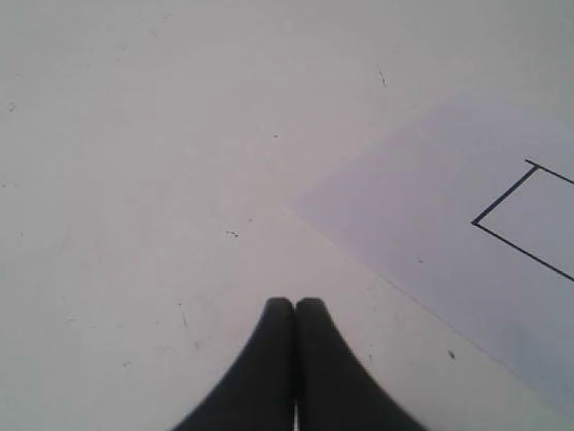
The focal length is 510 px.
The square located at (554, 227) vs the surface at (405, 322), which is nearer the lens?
The surface at (405, 322).
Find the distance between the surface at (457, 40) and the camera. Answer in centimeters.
51.0 centimeters.
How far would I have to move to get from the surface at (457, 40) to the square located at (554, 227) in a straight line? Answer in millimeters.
264 millimeters.
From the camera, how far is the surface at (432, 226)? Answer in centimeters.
32.4 centimeters.
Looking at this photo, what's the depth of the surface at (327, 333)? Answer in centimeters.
9.8 centimeters.
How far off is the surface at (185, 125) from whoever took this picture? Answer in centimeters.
41.6 centimeters.
